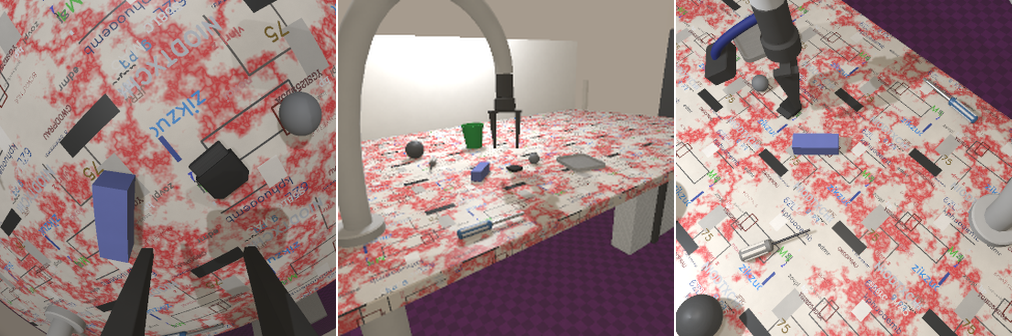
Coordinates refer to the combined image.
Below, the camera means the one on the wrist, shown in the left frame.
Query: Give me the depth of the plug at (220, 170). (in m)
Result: Depth: 0.17 m.
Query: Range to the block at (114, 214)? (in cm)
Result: Estimated at 17 cm.
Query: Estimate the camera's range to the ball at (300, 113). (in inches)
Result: The ball at (300, 113) sits about 5 in away.
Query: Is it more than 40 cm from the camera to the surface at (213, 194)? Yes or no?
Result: No
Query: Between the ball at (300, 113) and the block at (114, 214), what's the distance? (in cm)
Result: Straight line: 16 cm.
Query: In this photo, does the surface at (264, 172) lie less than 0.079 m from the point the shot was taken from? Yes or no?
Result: No
